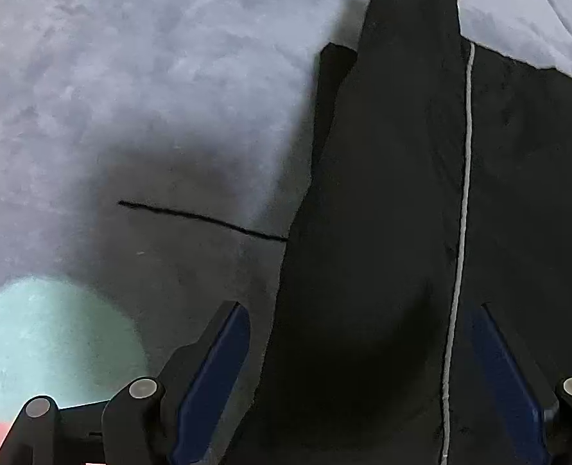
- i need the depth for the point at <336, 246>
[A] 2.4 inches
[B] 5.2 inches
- B
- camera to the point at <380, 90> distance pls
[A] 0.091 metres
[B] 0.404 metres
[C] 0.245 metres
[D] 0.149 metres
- D
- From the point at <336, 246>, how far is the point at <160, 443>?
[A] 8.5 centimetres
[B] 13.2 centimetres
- A
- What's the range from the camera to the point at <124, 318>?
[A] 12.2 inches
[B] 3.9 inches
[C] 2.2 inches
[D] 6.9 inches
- D
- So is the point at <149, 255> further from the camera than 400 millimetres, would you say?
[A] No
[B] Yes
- A
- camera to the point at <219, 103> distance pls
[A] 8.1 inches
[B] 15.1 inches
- A
